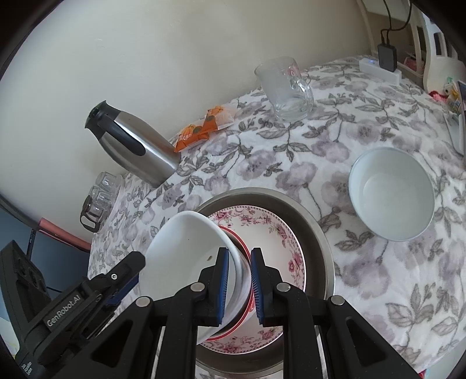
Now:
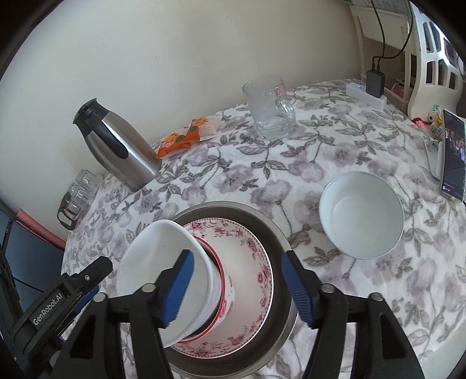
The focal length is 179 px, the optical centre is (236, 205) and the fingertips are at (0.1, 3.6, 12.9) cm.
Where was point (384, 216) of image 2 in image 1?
[414, 194]
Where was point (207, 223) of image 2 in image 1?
[233, 212]
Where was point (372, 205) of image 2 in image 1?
[402, 183]
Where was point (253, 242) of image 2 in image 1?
[283, 228]
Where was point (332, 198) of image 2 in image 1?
[360, 177]
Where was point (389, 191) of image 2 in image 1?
[418, 167]
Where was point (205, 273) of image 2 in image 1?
[233, 265]
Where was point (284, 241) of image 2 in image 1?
[315, 225]
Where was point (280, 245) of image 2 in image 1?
[311, 230]
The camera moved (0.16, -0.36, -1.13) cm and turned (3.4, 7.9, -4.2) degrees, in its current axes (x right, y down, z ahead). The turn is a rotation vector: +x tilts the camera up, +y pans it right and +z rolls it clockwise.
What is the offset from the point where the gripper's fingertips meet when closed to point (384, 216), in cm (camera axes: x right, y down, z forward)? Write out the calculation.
In image 1: (414, 194)
Lens distortion: too large to triangulate
Estimated depth ≈ 17.2 cm
Right of the camera ≈ 19.1 cm
Down from the camera ≈ 1.4 cm
From the fingertips = (right, down, depth) - fingertips = (19.1, 1.4, 17.2) - (0.1, 3.6, 12.9) = (19.0, -2.2, 4.3) cm
Would the fingertips close on that exact spot? no
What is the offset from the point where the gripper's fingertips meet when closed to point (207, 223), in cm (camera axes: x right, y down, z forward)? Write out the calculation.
In image 1: (233, 212)
Lens distortion: small
With the camera's turn undone = (233, 212) rotated by (-3.4, -7.9, 4.2) degrees = (207, 222)
Shift in y = 222 - 223 = -1 px, too small to triangulate
Estimated depth ≈ 24.2 cm
Right of the camera = (x - centre x) * depth / focal length = (207 - 236) * 24.2 / 179 = -3.9 cm
Down from the camera = (y - centre y) * depth / focal length = (223 - 205) * 24.2 / 179 = 2.4 cm
From the fingertips = (right, down, depth) - fingertips = (-3.9, 2.4, 24.2) - (0.1, 3.6, 12.9) = (-4.0, -1.2, 11.3) cm
Would the fingertips close on that exact spot? no
